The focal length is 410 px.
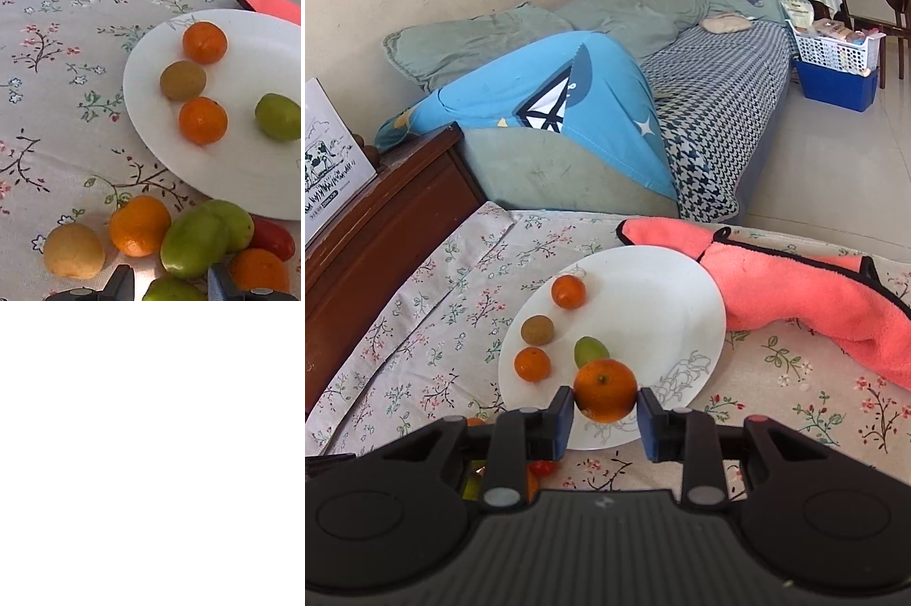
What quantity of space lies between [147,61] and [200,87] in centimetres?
4.7

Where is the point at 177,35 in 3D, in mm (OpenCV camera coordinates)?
(21, -92, 316)

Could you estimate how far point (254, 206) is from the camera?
0.225m

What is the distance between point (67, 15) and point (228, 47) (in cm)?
14.1

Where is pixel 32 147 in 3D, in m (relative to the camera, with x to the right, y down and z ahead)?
(-0.072, -0.002, 0.243)

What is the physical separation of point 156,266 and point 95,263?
0.117 ft

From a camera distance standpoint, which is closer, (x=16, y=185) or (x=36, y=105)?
(x=16, y=185)

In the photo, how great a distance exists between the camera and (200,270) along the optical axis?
0.178 metres

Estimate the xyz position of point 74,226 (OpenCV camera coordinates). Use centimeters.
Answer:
(-3.7, 3.7, 19.4)

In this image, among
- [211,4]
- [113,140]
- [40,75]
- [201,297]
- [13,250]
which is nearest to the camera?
[201,297]

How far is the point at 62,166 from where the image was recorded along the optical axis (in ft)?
0.779

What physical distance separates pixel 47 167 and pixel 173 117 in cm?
8.6

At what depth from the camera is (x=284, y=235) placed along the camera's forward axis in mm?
209

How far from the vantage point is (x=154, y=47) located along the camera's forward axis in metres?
0.303

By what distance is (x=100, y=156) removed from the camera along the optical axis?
0.811ft

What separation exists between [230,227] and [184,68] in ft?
0.389

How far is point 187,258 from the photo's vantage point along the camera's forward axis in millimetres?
176

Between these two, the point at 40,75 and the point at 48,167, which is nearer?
the point at 48,167

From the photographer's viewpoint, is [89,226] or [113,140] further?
[113,140]

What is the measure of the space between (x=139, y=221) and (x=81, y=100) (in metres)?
0.114

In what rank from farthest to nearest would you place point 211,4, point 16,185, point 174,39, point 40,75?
point 211,4 → point 174,39 → point 40,75 → point 16,185

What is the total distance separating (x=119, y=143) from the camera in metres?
0.256

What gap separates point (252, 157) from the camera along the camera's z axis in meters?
0.258
